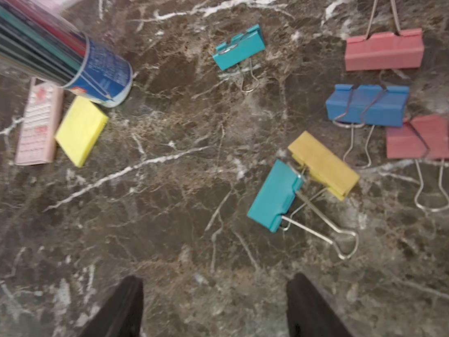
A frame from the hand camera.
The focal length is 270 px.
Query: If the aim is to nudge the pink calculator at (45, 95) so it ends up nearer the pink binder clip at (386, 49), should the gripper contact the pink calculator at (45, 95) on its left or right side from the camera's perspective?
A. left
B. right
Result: A
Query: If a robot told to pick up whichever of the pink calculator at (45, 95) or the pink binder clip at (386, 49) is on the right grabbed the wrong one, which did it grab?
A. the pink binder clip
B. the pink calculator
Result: B
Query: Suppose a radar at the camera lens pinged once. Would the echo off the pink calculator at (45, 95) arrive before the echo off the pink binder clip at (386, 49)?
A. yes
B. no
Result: B
